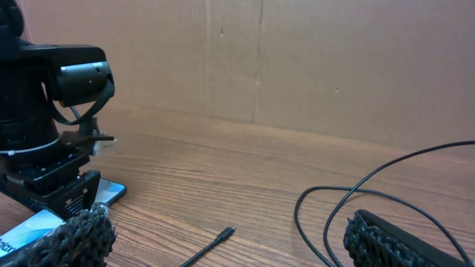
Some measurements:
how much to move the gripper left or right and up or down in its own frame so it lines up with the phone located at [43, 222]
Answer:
24.3 cm to the left, then 15.6 cm down.
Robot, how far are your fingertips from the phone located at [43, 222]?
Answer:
Approximately 32.6 cm.
